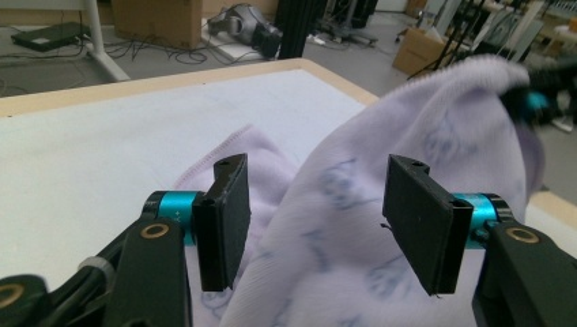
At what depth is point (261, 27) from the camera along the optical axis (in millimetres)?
2218

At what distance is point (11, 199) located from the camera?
0.204 metres

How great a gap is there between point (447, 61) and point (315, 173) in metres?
2.757

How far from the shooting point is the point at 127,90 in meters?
0.367

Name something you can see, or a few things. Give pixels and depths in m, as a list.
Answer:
- cloth [354,225]: 0.132 m

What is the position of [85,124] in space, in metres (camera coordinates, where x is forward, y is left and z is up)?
(0.281, 0.195, 0.037)

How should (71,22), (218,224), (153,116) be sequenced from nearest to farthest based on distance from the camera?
(218,224)
(153,116)
(71,22)

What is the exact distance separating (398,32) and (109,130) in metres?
4.470

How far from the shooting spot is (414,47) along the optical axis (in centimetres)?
258.2

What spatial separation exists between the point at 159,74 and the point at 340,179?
1.867 m

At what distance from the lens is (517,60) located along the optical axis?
2.849 meters

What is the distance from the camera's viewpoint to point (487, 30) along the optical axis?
2769 mm

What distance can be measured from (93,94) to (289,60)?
370 millimetres

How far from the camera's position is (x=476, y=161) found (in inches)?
5.49

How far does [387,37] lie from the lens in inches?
145.37

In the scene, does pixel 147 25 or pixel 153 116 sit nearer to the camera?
pixel 153 116

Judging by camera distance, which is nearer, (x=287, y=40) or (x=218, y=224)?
(x=218, y=224)

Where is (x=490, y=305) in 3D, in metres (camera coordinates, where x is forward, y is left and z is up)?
(0.064, -0.044, -0.031)
